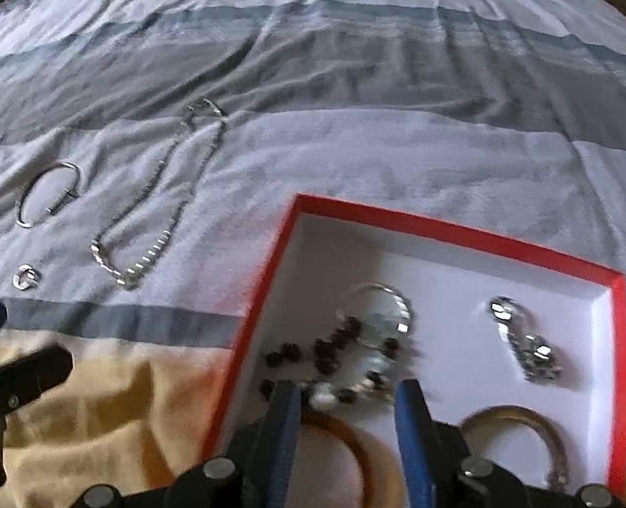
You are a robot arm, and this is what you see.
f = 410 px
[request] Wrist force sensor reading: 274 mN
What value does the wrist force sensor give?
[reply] The wrist force sensor reads 274 mN.
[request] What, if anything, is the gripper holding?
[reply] Nothing clearly; its fingers are open
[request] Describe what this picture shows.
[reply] A gripper with dark fingers is over a red-rimmed white box of bracelets and other jewelry, with more silver jewelry lying on striped fabric beside it.
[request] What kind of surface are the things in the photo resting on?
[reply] Striped, wrinkled fabric, like a bedsheet
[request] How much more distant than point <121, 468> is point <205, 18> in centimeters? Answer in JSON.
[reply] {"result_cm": 28}
